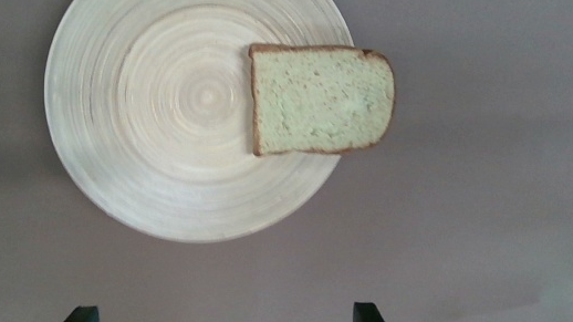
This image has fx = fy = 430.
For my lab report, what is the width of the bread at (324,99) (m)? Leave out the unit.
0.140
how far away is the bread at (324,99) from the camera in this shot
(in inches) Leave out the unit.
16.9
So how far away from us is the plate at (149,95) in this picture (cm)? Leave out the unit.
42.5
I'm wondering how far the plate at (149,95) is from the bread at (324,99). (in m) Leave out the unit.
0.174
